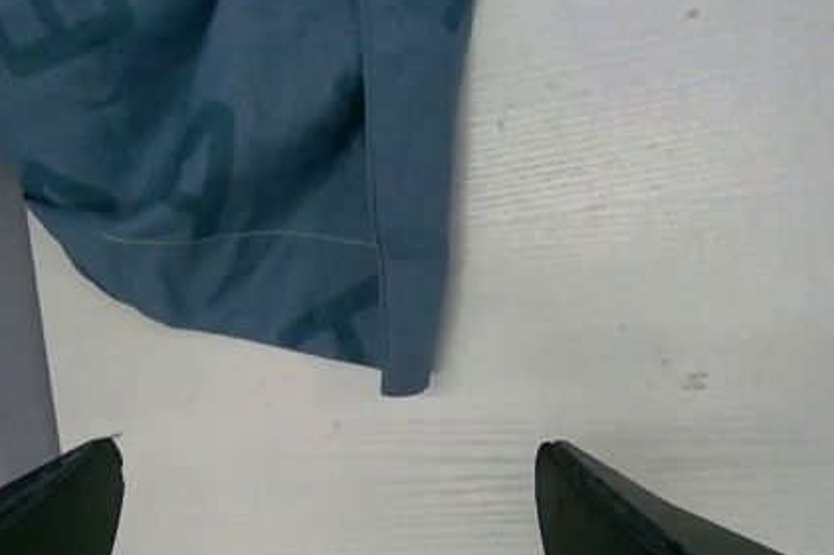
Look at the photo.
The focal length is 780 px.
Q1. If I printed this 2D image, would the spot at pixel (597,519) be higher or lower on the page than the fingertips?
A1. lower

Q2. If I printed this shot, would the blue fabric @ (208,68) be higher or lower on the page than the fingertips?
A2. higher

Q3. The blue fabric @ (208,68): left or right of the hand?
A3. left

